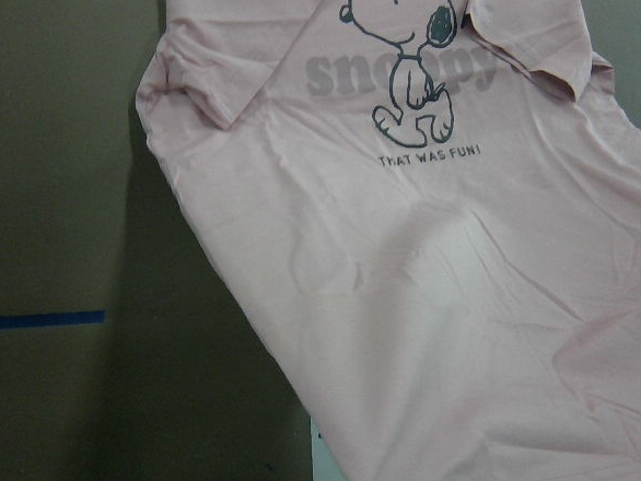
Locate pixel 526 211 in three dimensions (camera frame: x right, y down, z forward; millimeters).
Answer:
(192, -27, 472)

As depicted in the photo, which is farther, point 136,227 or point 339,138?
point 339,138

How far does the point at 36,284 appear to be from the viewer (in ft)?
1.286

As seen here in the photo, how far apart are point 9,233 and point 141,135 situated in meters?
0.123

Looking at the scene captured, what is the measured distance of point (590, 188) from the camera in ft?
1.614

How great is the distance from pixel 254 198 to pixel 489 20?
0.305 meters

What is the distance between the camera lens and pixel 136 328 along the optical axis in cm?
41.3

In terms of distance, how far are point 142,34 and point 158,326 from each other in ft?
0.767

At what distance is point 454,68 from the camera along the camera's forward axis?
0.483 metres

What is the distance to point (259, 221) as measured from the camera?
1.204 feet

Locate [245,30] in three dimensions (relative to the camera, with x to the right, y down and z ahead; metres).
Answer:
(-0.061, -0.172, 0.418)

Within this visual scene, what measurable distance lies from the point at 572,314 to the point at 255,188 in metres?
0.281

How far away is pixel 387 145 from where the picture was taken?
1.489ft

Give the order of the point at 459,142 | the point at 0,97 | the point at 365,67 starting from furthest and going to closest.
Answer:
the point at 459,142 > the point at 365,67 > the point at 0,97

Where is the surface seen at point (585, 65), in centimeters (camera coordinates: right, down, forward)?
(27.1, -18.0, 51.7)

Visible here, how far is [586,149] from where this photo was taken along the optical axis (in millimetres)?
504

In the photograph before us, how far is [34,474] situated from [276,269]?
0.259 m

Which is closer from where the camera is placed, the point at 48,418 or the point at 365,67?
the point at 48,418

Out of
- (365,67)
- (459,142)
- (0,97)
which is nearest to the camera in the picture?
(0,97)

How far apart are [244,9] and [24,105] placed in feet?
0.610

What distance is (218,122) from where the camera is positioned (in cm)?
40.3

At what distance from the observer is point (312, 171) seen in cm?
40.9

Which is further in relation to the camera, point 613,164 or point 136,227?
point 613,164
